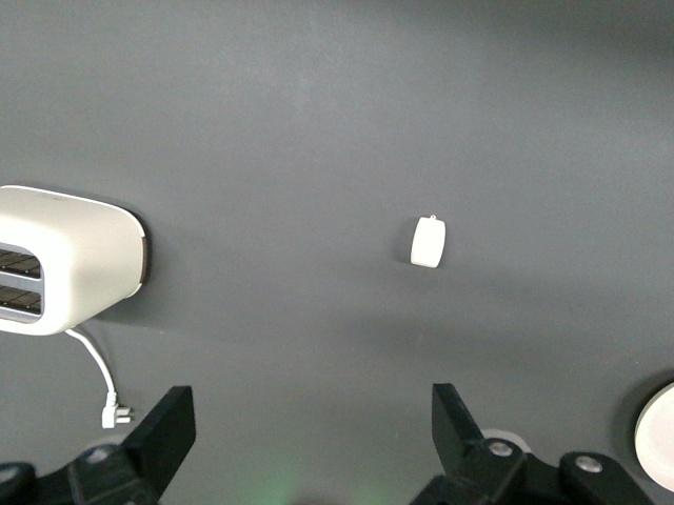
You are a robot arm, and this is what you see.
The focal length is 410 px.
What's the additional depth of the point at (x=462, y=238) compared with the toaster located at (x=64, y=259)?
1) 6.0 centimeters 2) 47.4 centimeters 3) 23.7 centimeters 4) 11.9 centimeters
4

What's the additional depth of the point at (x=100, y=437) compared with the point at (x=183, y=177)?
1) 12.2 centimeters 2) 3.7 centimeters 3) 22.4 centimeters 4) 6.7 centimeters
1

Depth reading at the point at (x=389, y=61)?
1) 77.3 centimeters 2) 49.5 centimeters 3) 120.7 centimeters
2

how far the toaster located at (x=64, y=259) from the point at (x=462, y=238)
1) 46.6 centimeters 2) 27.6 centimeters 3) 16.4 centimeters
1

